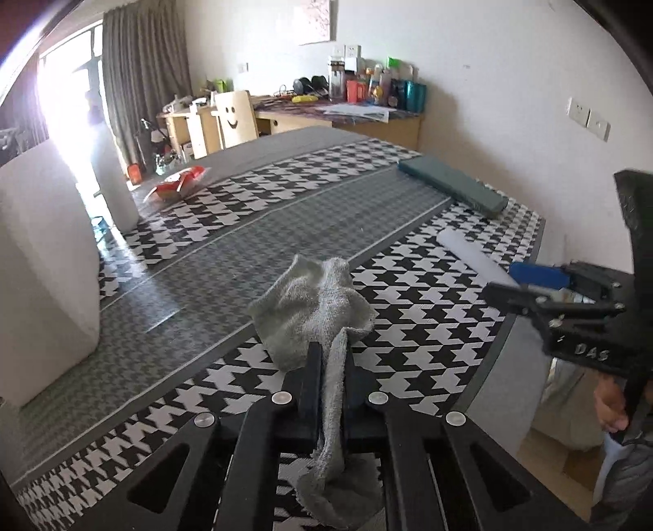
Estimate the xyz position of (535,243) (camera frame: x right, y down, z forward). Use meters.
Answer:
(0.263, -0.053, 0.236)

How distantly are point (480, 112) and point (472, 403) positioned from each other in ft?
3.566

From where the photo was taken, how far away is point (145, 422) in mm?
106

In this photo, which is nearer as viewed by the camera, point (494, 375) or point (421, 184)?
point (494, 375)

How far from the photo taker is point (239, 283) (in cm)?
18.4

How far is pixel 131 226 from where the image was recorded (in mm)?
239

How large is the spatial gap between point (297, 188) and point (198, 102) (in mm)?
1738

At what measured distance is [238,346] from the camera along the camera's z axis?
149 mm

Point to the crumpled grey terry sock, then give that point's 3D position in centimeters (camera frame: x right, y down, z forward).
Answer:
[314,311], at (-0.8, 1.5, 14.5)

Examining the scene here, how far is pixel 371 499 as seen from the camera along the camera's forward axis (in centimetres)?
8.2

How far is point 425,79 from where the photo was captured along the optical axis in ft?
2.475

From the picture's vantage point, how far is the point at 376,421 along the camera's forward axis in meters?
0.066

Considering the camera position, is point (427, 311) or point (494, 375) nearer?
point (494, 375)

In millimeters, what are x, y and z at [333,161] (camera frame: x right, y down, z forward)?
(8, -190, 354)

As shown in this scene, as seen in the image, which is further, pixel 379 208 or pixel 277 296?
pixel 379 208

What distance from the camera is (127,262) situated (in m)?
0.202

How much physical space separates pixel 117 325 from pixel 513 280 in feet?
1.133

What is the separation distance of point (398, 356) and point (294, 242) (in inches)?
5.11
